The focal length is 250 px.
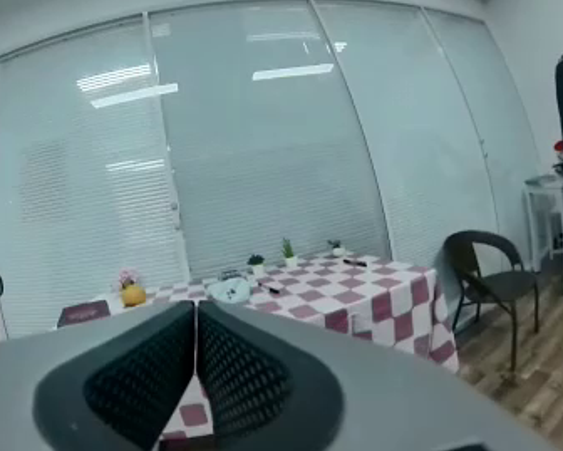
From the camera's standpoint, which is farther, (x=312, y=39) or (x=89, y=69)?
(x=312, y=39)

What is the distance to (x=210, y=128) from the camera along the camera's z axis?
1.179m

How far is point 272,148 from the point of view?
4.184 feet

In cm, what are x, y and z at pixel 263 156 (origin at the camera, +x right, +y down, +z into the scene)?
(-8.0, -34.6, 126.3)

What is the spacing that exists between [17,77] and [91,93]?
58.4cm

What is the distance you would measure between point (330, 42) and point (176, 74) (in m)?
0.974

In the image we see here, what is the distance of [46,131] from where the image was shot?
900mm

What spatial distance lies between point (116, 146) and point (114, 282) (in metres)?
0.694

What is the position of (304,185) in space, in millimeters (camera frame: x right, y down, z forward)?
(120, -203, 1326)

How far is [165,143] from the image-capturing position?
1.093 metres

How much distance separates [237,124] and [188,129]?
0.834ft

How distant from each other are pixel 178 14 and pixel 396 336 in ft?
6.030

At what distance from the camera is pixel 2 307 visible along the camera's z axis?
2.744 feet

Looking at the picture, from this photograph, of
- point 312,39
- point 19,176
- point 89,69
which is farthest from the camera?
point 312,39

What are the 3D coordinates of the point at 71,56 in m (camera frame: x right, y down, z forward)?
(-1.170, -0.978, 0.916)

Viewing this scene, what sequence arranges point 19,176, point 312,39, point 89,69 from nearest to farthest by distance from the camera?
point 19,176 → point 89,69 → point 312,39

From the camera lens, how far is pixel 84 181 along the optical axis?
99.0cm

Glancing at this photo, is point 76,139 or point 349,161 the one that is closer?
point 76,139

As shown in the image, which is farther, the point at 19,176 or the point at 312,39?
the point at 312,39

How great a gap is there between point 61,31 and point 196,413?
198.1cm

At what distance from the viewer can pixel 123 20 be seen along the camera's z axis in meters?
0.992

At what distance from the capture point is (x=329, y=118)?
1366mm

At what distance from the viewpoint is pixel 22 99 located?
2.721 ft
